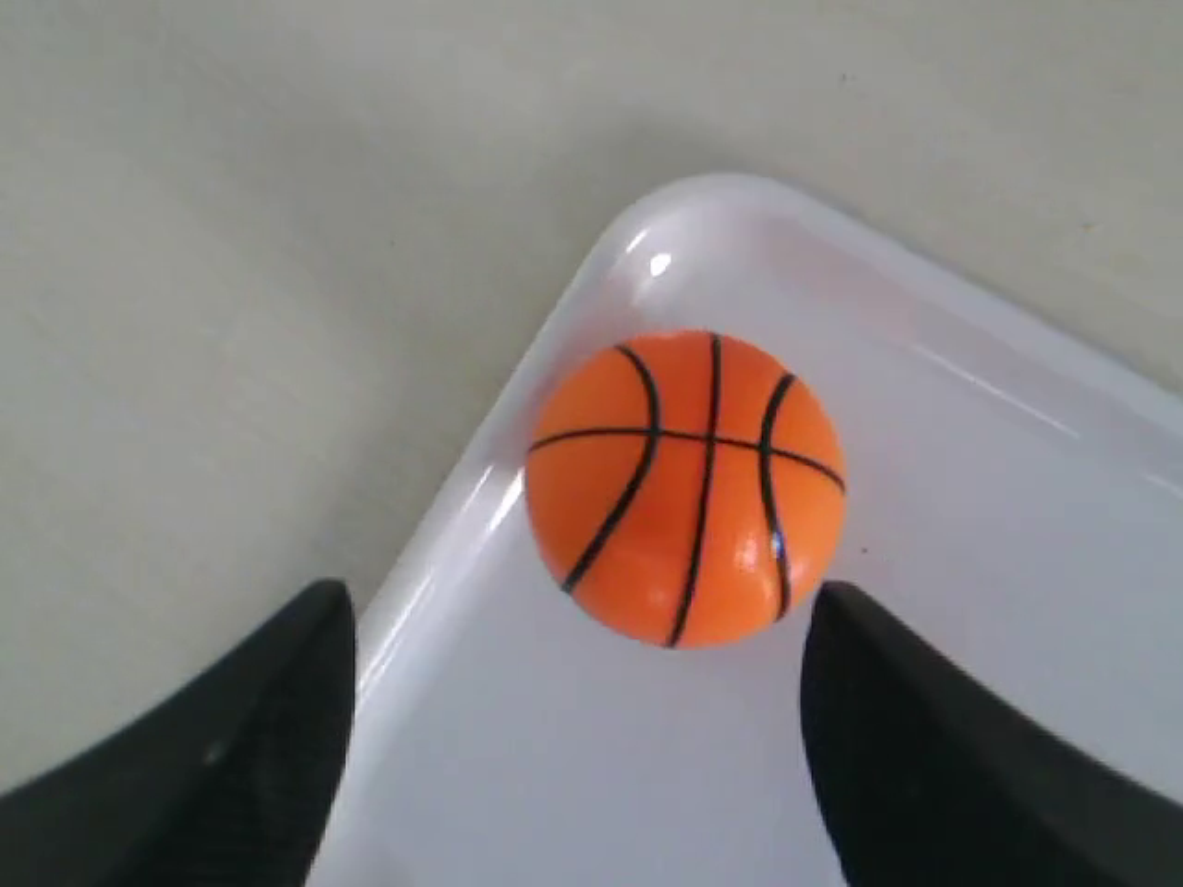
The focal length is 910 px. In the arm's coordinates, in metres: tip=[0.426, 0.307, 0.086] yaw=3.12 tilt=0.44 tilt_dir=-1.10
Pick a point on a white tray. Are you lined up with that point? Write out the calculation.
White tray: pixel (999, 612)
Going straight down, the gripper lands at: (621, 604)
Error right in the image ~ 0.069 m
Error up in the image ~ -0.007 m
Image right, in the arm's axes = (cos(yaw), sin(yaw)) = (cos(3.12), sin(3.12)) = (-1.000, 0.022)
Image up, in the arm's axes = (-sin(yaw), cos(yaw)) = (-0.022, -1.000)
Move = error right * image right + error up * image up = 0.069 * (-1.000, 0.022) + (-0.007) * (-0.022, -1.000) = (-0.069, 0.009) m
Target = tip + move = (0.426, 0.307) + (-0.069, 0.009) = (0.357, 0.316) m
Distance to move = sqrt((-0.069)**2 + 0.009**2) = 0.070 m
Lined up (within 0.02 m)? 0.070 >= 0.02, so no
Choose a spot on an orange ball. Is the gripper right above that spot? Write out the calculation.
Orange ball: pixel (684, 485)
Going straight down, the gripper lands at: (621, 604)
Error right in the image ~ 0.011 m
Error up in the image ~ 0.020 m
Image right, in the arm's axes = (cos(yaw), sin(yaw)) = (cos(3.12), sin(3.12)) = (-1.000, 0.022)
Image up, in the arm's axes = (-sin(yaw), cos(yaw)) = (-0.022, -1.000)
Move = error right * image right + error up * image up = 0.011 * (-1.000, 0.022) + 0.020 * (-0.022, -1.000) = (-0.011, -0.020) m
Target = tip + move = (0.426, 0.307) + (-0.011, -0.020) = (0.415, 0.287) m
Distance to move = sqrt((-0.011)**2 + (-0.020)**2) = 0.023 m
Lined up (within 0.02 m)? 0.023 >= 0.02, so no
